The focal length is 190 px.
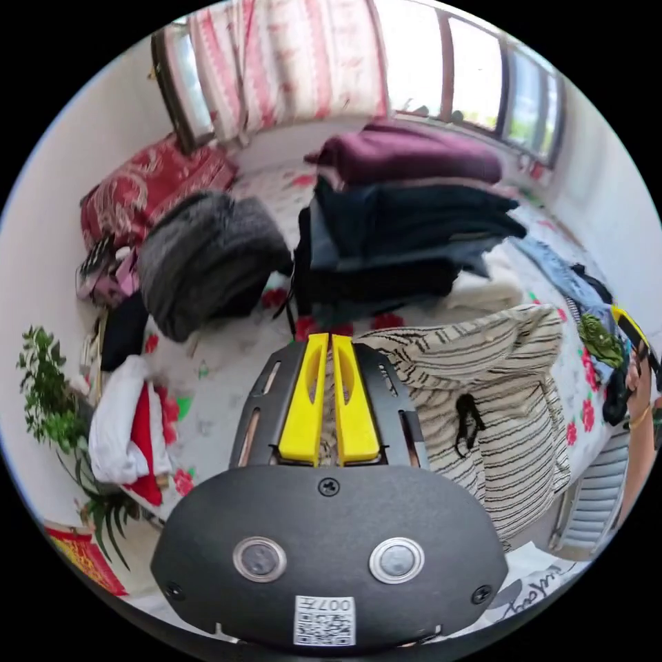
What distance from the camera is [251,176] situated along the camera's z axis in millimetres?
1112

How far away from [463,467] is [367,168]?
0.547 meters

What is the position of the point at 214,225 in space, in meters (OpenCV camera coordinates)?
(-0.232, -0.216, 0.305)

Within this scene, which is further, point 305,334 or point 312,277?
point 305,334

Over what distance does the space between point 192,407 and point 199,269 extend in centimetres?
35.5

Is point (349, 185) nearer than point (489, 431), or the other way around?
point (349, 185)

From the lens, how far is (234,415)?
0.407 metres

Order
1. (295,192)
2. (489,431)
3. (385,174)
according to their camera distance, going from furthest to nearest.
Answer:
(295,192) → (489,431) → (385,174)

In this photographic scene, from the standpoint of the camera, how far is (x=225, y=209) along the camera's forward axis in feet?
1.029

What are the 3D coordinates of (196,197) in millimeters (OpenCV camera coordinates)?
(-335, -341, 333)

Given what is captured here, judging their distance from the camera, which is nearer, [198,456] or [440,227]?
[440,227]

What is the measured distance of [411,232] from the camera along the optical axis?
0.753 feet

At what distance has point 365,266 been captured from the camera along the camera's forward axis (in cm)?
30.2

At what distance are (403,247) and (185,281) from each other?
1.375 ft

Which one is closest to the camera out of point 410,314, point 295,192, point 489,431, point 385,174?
point 385,174

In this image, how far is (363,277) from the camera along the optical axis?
1.100 feet

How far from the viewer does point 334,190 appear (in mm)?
221

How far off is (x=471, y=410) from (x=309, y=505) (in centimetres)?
43.8

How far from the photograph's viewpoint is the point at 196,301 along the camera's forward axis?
0.369 metres

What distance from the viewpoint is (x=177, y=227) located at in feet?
1.017

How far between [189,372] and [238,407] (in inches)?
7.97

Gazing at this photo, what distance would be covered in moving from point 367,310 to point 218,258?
1.184 ft

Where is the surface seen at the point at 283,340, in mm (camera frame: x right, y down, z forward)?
(-126, 11, 489)
